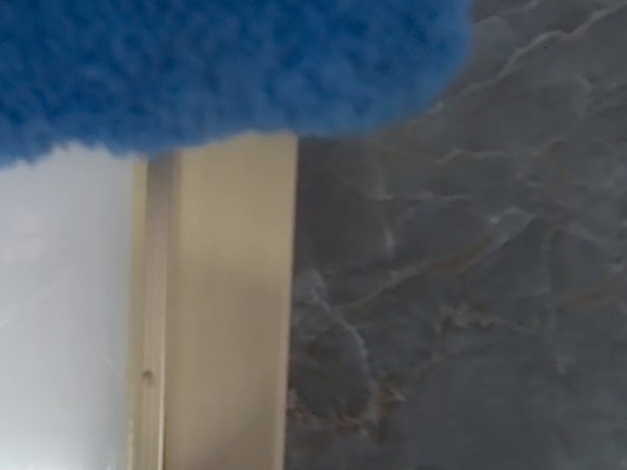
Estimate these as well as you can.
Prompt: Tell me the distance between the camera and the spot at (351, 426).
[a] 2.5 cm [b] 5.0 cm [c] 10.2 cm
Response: [c]

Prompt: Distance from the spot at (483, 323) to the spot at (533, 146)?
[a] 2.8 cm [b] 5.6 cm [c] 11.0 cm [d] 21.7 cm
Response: [a]

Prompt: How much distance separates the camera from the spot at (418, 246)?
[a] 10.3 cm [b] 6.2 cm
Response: [a]

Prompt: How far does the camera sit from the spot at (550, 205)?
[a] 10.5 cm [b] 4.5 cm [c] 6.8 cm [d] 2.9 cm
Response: [a]

